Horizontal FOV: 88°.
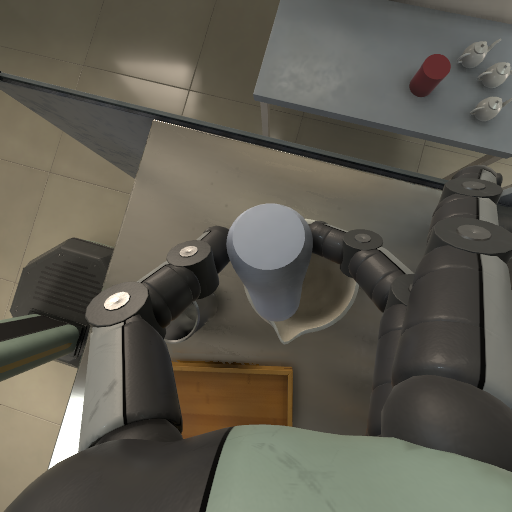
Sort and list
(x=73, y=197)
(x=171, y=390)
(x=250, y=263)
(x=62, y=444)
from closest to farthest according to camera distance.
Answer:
(x=171, y=390) < (x=250, y=263) < (x=62, y=444) < (x=73, y=197)

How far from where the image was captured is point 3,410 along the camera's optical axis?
133.6 centimetres

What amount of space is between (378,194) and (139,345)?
451mm

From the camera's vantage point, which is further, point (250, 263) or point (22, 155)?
point (22, 155)

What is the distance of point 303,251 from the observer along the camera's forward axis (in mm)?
114

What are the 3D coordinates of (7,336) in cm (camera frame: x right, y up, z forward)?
(-78.3, -25.4, 83.2)

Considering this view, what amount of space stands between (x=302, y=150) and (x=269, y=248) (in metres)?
0.39

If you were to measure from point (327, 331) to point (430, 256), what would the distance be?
0.39 metres

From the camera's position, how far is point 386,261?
9.7 centimetres

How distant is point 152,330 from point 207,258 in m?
0.04

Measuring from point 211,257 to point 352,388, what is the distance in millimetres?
414

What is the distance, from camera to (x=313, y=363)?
43.0 cm

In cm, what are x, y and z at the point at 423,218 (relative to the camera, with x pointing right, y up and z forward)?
(27.4, 6.1, 43.2)

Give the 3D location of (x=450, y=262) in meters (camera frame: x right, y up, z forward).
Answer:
(0.044, -0.001, 0.060)

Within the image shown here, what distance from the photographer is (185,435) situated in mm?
430

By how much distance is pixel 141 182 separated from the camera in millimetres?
465

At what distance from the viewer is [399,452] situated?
0.108 feet

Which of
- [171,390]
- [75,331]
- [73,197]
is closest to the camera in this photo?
[171,390]

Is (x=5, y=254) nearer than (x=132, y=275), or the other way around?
(x=132, y=275)

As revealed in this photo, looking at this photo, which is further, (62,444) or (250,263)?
(62,444)

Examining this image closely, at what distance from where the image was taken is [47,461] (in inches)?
51.48

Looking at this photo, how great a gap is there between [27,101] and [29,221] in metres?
1.09

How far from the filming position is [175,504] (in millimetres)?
28
